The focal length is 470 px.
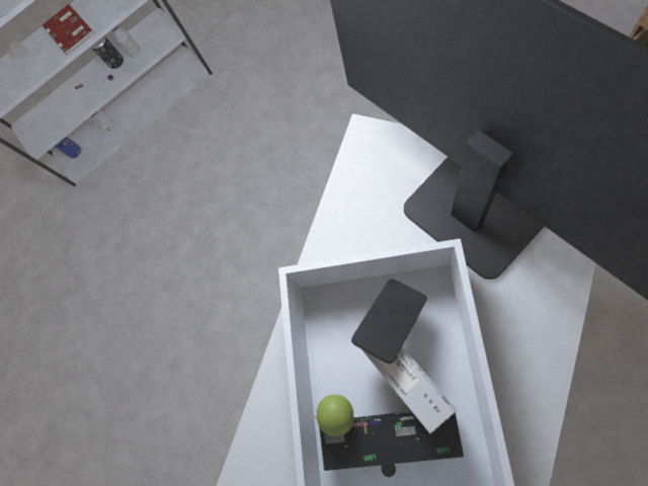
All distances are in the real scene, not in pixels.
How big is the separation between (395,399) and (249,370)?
34.68 inches

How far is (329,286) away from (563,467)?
3.243 feet

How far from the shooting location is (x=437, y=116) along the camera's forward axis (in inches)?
26.68

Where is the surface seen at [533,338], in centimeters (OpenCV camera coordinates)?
(35.5, 16.2, 79.1)

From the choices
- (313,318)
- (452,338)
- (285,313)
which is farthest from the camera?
(313,318)

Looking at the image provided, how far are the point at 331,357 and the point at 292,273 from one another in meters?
0.177

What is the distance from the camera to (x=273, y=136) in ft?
6.031

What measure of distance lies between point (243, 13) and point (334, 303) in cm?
167.6

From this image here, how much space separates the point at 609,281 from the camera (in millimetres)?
1459

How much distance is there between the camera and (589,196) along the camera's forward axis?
1.821 feet

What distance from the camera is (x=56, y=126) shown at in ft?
5.732

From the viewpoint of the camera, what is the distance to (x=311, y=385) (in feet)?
2.727

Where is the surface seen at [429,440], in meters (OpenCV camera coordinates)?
(0.160, 0.298, 0.703)

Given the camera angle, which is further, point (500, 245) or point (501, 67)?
point (500, 245)

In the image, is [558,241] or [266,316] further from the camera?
[266,316]

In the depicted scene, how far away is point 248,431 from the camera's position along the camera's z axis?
82.9 cm

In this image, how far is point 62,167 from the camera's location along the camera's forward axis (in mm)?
1959
